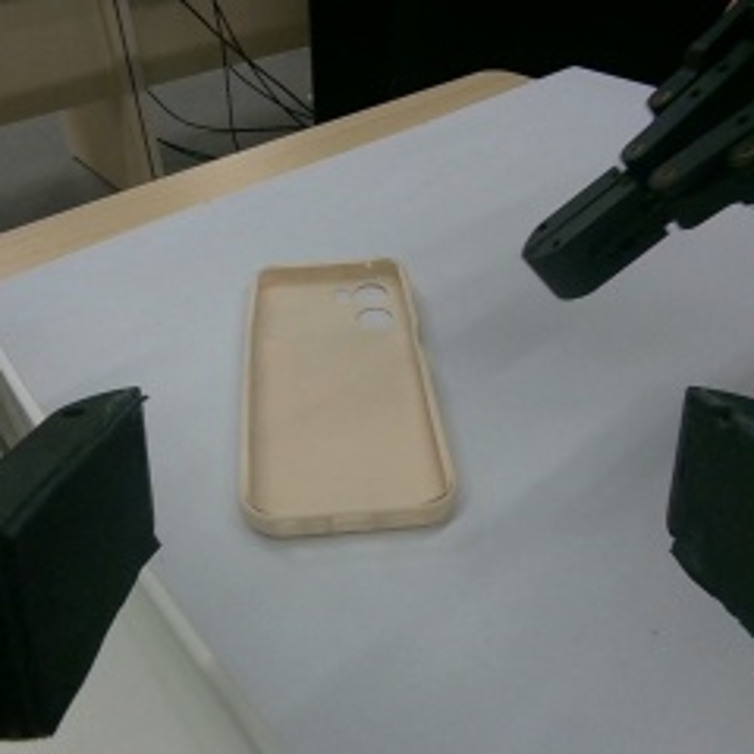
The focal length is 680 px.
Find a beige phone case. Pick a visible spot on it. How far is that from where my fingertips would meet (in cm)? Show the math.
Where the fingertips would meet: pixel (415, 423), depth ≈ 11.4 cm
Beige phone case: pixel (347, 469), depth ≈ 27.2 cm
Forward = object depth − fingertip depth = 27.2 − 11.4 = 15.8 cm
Right of the fingertips ≈ -1.4 cm
Down from the fingertips ≈ 2.9 cm
Distance = √(forward² + right² + down²) = √(15.8² + (-1.4)² + 2.9²) = 16.1 cm
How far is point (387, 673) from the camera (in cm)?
21.0
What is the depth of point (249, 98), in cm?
201.6
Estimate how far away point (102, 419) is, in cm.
8.8
